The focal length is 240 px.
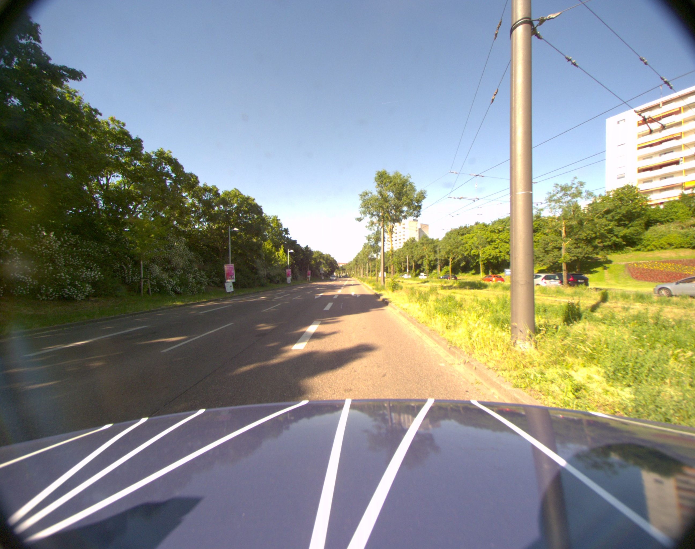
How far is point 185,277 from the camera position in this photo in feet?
72.1

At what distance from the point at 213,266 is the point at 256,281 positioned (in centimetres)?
651

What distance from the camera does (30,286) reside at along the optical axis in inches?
434

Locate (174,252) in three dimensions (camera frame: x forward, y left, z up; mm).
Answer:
(20767, 14795, 2138)

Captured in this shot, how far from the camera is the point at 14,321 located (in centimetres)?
936

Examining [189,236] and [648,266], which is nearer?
[189,236]

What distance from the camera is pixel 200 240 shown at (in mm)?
24567

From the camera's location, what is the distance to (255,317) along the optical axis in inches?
407

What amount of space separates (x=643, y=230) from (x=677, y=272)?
12.5 metres

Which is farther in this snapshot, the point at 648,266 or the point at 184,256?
the point at 648,266

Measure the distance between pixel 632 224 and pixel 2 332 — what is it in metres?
56.8

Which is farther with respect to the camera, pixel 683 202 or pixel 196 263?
pixel 683 202

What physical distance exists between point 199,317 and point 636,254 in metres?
51.0

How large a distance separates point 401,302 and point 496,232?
45.9 meters

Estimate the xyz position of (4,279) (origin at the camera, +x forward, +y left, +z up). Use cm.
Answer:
(1052, 1484, -9)

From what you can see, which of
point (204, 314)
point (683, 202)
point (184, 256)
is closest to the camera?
point (204, 314)

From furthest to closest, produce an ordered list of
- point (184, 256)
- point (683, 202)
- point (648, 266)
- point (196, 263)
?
point (683, 202) → point (648, 266) → point (196, 263) → point (184, 256)

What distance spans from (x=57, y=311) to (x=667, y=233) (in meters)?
59.1

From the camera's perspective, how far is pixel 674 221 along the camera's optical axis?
34.2 meters

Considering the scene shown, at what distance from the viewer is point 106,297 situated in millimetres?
13892

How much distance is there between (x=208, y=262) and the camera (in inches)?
1195

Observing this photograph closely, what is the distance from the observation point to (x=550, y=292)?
14.9 m

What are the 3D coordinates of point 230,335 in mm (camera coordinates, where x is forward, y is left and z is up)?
(7262, 3534, -1730)
